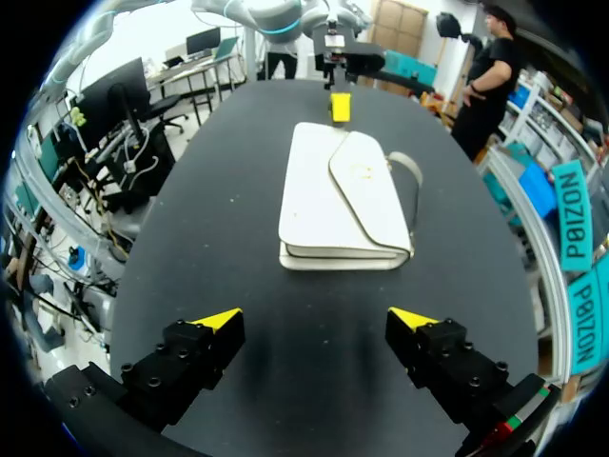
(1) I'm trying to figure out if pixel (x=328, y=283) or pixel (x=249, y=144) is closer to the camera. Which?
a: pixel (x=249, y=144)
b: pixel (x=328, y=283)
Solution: b: pixel (x=328, y=283)
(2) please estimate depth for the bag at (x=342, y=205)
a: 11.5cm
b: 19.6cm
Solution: b: 19.6cm
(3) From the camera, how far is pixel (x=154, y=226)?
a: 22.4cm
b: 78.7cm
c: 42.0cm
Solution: a: 22.4cm
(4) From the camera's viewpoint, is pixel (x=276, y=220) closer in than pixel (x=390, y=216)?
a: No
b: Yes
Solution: a: No
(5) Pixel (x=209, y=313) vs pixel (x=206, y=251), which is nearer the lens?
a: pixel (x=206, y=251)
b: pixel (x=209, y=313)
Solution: b: pixel (x=209, y=313)
